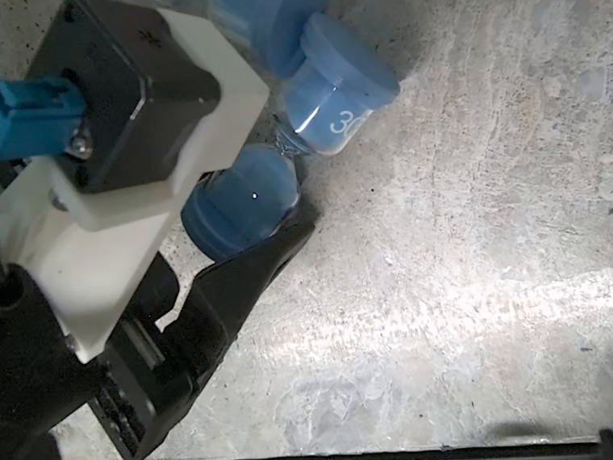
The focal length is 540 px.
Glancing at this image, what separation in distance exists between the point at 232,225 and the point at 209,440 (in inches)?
5.51

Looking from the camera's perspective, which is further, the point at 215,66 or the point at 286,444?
the point at 286,444

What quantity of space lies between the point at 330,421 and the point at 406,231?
0.100 m

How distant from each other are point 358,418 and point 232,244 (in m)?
0.106

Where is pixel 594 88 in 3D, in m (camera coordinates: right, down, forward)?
(0.107, -0.049, 0.195)

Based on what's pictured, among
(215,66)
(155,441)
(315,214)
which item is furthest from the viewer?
(315,214)

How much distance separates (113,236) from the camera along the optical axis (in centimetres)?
15.4

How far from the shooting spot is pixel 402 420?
0.859ft

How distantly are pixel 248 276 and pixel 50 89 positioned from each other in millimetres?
104

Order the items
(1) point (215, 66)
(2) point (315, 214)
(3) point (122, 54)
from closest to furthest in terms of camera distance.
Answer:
(3) point (122, 54) < (1) point (215, 66) < (2) point (315, 214)

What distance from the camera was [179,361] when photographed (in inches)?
7.49

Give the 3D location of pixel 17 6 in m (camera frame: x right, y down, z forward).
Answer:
(-0.164, -0.119, 0.300)

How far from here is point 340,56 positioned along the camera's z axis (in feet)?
0.637

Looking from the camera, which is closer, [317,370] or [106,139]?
[106,139]

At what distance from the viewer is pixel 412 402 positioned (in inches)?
10.14

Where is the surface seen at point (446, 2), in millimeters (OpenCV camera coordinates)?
(56, -85, 207)

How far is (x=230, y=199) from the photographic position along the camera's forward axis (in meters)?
0.231

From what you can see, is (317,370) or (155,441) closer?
(155,441)

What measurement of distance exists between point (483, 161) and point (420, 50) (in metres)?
0.049

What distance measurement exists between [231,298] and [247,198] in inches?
1.91

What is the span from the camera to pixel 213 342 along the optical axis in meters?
0.195

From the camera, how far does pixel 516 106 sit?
20.7 centimetres

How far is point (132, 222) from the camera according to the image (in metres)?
0.143
